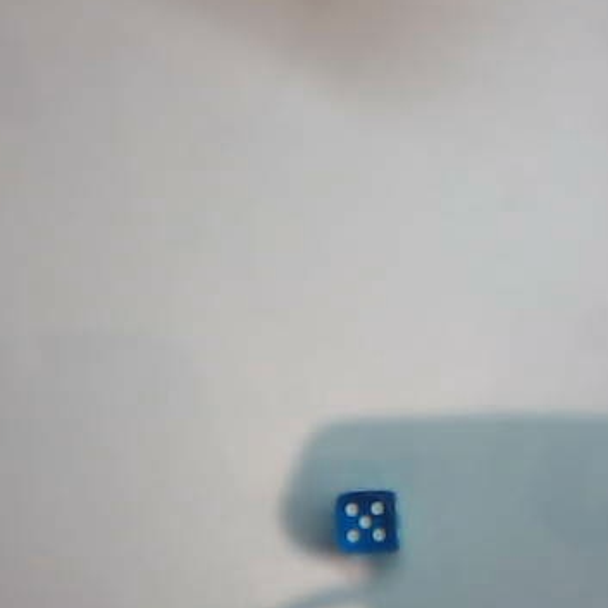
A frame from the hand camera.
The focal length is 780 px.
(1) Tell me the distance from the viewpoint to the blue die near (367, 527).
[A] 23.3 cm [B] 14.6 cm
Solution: [B] 14.6 cm
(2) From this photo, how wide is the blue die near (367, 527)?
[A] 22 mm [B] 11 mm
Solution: [B] 11 mm
